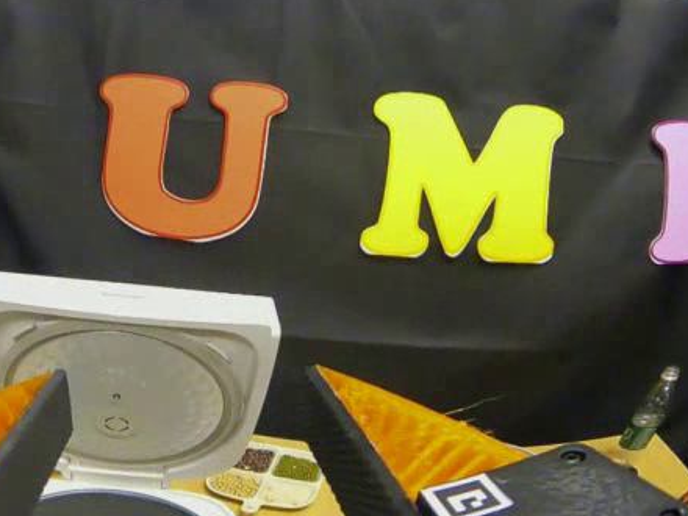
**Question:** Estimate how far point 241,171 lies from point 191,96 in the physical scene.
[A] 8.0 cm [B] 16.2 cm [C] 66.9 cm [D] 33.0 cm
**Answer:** B

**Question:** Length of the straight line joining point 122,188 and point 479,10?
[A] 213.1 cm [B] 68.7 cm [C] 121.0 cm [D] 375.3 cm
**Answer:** B

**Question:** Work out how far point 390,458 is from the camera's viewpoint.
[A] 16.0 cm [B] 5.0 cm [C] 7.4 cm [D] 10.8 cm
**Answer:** D

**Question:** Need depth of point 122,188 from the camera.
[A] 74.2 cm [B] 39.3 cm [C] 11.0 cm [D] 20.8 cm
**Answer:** A

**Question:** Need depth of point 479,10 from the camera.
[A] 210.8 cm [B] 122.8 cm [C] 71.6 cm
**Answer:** C

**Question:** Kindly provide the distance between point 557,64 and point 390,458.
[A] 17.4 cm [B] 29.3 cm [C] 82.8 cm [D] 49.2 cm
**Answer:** C

